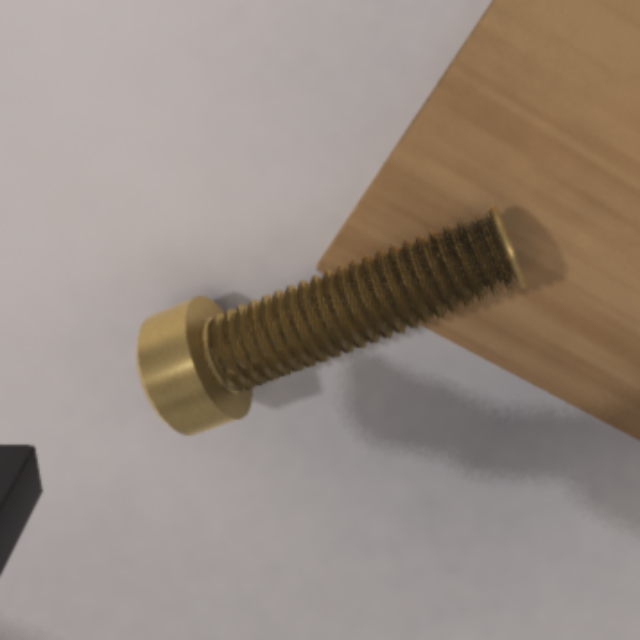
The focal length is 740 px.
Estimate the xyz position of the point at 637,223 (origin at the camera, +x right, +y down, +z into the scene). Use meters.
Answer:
(0.074, -0.023, 0.171)

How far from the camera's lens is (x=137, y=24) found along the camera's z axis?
0.154 m

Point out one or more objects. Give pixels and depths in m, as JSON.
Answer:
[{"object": "bolt", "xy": [312, 321], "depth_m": 0.163}]

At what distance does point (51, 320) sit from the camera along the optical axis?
197 millimetres

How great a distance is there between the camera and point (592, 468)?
216 mm

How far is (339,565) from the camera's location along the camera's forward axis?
0.243 m

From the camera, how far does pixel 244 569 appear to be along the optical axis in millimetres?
246

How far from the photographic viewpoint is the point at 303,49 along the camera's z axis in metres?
0.156

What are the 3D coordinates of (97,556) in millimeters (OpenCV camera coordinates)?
(-72, 76, 246)

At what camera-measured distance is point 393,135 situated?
0.541ft

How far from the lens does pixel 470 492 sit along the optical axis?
0.223 m
